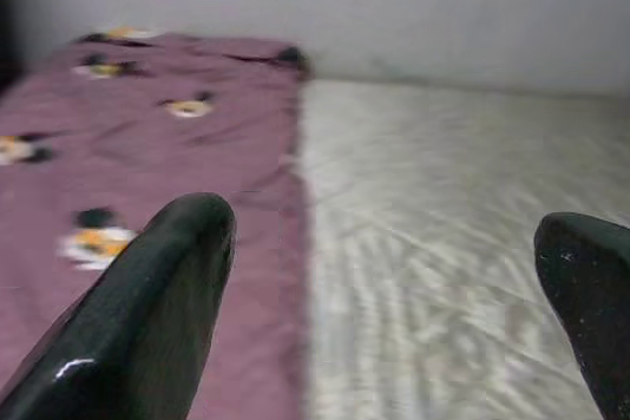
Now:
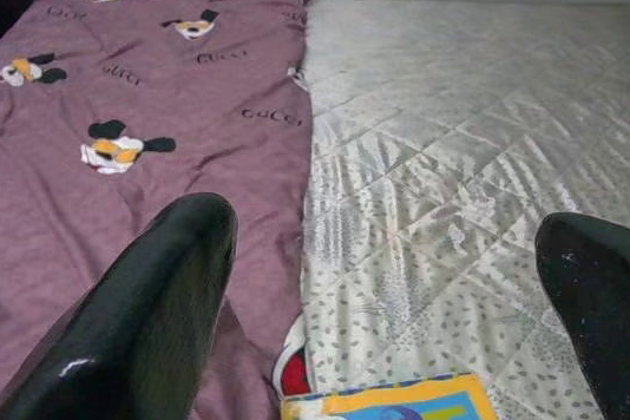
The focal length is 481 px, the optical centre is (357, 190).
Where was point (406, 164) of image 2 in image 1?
[409, 262]
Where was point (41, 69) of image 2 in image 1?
[28, 148]
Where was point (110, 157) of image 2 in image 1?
[96, 251]
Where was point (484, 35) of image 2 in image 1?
[475, 124]
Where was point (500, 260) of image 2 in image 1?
[517, 376]
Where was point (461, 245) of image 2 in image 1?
[473, 358]
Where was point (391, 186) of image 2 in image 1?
[395, 288]
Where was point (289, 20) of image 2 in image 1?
[285, 104]
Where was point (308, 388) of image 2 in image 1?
out of view
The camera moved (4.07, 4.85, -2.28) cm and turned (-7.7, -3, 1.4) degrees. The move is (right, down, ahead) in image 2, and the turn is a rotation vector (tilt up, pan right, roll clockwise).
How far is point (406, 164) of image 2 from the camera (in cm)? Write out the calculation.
Match in image 1: (409, 262)
Lens distortion: small
Corrected for the turn = (409, 262) rotated by (7.7, 3, -1.4) degrees = (435, 196)
Disparity in y = 196 − 164 = 32 px
Pixels from centre = 196 − 190 = 6 px
Depth = (focal length × move down − pixels from centre × move ahead) ÷ disparity = (481 × 4.85 − 6 × (-2.28)) ÷ 32 = (2332.85 − (-13.68)) ÷ 32 = 2346.53 ÷ 32 = 73.3 cm
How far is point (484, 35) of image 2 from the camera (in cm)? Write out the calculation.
Match in image 1: (475, 124)
Lens distortion: small
Corrected for the turn = (475, 124) rotated by (7.7, 3, -1.4) degrees = (503, 52)
Disparity in x = 503 − 484 = 19 px
Pixels from centre = 503 − 357 = 146 px
Depth = (focal length × move right − pixels from centre × move ahead) ÷ disparity = (481 × 4.07 − 146 × (-2.28)) ÷ 19 = (1957.67 − (-332.88)) ÷ 19 = 2290.55 ÷ 19 = 120.6 cm
